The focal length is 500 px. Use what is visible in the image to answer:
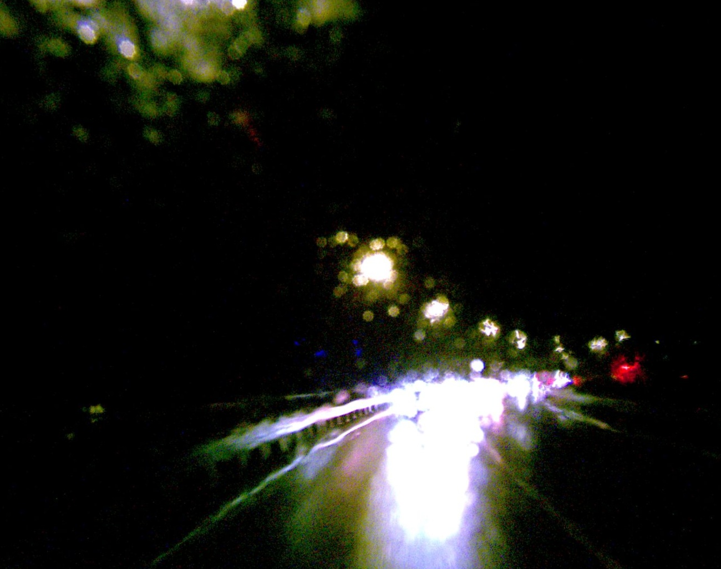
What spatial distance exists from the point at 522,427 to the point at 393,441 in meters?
4.79

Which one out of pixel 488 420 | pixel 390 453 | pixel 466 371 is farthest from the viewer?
pixel 466 371

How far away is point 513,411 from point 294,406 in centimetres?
1015

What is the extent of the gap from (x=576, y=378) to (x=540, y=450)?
66.9 metres

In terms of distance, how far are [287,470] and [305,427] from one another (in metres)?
3.33

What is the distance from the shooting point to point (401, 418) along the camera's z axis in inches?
815

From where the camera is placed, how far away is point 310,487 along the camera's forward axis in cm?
755

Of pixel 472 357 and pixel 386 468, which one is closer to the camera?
pixel 386 468

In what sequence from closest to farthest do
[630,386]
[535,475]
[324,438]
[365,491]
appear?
[365,491]
[535,475]
[324,438]
[630,386]

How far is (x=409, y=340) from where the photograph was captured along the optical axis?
77.5 m

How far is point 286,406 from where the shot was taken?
67.1 ft

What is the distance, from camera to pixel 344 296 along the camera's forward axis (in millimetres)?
33083

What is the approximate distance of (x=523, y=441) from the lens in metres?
12.5

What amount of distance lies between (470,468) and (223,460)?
14.5 feet

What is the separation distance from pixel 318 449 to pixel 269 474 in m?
3.18

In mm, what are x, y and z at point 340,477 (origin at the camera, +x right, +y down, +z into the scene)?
(-360, 3302, 8338)

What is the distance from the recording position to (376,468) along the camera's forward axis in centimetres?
894

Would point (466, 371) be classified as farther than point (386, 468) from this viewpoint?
Yes

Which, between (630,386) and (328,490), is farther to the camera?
(630,386)

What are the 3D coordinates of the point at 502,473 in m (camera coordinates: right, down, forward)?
(2.47, 3.23, 8.26)

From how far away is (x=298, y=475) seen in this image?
8703 millimetres

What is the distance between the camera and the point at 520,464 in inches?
358

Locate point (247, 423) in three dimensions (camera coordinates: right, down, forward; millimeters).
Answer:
(-3750, 4477, 16237)
